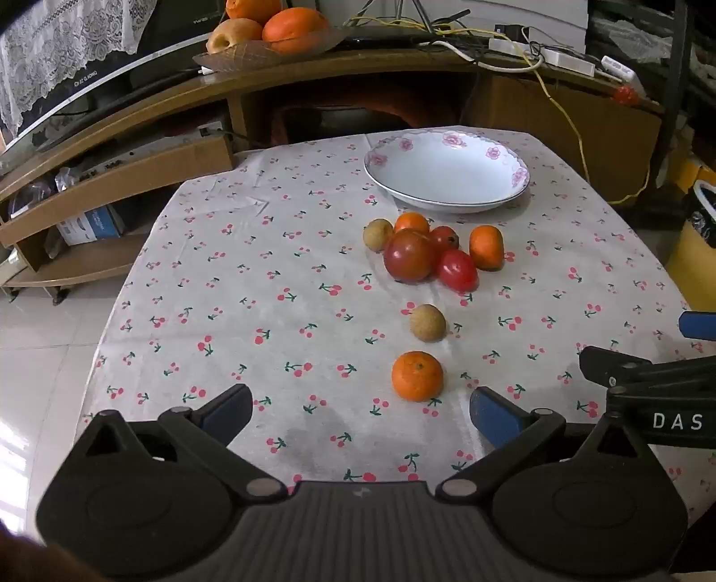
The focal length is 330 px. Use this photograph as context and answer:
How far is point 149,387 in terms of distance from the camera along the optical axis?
0.704ft

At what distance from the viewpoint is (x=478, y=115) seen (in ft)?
1.664

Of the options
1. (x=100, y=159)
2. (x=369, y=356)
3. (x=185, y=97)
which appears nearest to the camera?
(x=369, y=356)

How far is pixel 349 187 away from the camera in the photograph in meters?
0.370

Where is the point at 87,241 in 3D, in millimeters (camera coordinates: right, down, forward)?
(-681, -172, 609)

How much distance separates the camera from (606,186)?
1.736 ft

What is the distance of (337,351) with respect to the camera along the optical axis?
23.2 cm

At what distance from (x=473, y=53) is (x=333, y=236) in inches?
15.01

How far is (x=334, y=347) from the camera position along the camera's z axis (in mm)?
234

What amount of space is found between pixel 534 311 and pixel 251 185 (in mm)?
363

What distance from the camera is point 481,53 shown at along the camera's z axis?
371 mm

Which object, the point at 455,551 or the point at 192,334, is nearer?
the point at 455,551

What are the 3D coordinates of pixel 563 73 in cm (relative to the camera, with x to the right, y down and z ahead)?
(35.2, -41.1, 38.8)

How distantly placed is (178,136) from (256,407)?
45.2cm

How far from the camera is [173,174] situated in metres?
0.424

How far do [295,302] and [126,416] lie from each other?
6.52 inches

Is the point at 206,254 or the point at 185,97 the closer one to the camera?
the point at 206,254

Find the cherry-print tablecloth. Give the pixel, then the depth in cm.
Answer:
(268, 277), 28.5 cm
